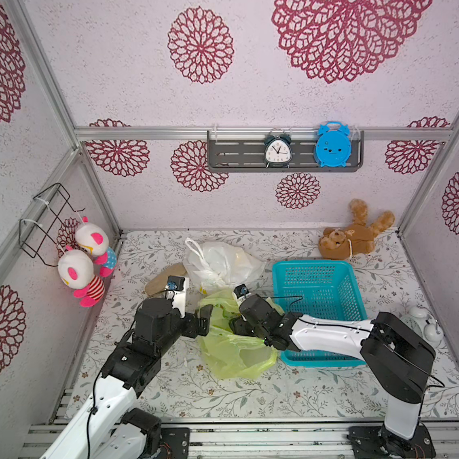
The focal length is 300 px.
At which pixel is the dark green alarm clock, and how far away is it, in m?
(278, 149), 0.915 m
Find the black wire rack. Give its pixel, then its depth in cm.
(41, 228), 76.9 cm
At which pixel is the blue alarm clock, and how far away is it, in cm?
(333, 144), 91.7 cm
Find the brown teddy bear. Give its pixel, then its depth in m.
(335, 245), 1.075 m
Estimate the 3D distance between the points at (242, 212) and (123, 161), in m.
0.470
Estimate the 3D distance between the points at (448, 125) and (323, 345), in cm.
84.1
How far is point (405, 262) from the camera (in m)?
1.138
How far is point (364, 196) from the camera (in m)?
1.165
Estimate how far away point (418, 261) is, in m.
1.193
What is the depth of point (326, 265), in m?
1.108
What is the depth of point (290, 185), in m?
1.129
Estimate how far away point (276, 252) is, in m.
1.170
